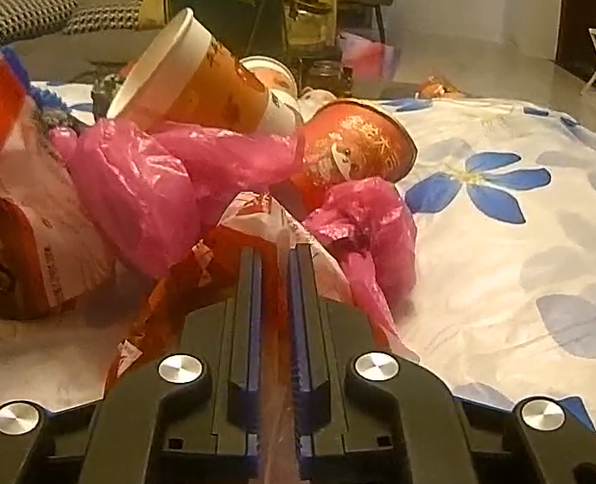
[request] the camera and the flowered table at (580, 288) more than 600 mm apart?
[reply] No
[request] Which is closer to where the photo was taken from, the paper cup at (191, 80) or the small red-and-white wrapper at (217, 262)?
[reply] small red-and-white wrapper
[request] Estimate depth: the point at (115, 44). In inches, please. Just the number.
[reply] 70
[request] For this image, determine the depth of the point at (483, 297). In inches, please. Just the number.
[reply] 10
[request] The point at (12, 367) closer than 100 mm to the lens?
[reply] No
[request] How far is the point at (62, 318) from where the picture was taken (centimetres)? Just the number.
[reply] 23
